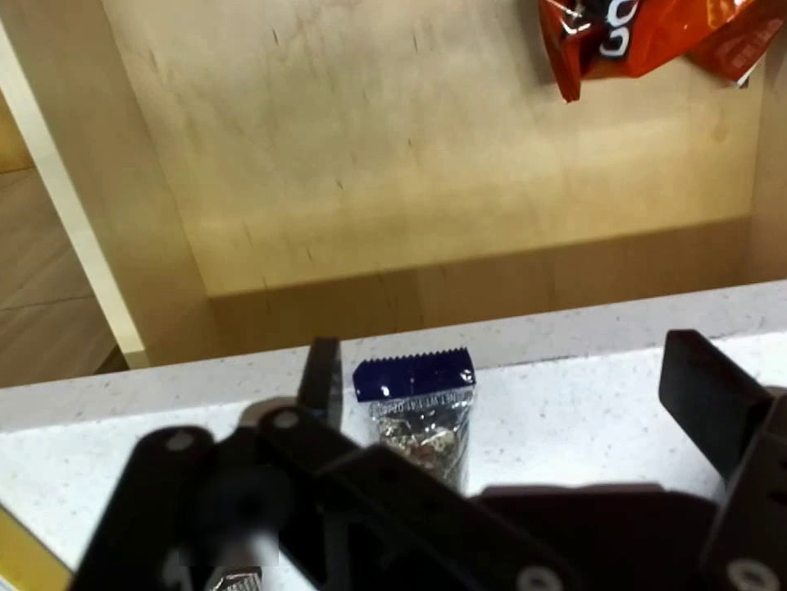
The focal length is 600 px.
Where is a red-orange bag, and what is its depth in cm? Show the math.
Location: (611, 38)
Edges: (547, 50), (763, 50)
Apparent span = 763 - 547 = 216 px
Real span ≈ 10.6 cm
Depth = focal length · real span / apparent span = 600 · 10.6 / 216 = 29.4 cm
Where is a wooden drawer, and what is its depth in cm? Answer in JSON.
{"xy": [328, 171], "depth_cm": 35.3}
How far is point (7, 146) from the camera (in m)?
1.073
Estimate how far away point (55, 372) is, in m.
0.354
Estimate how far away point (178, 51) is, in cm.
32.6
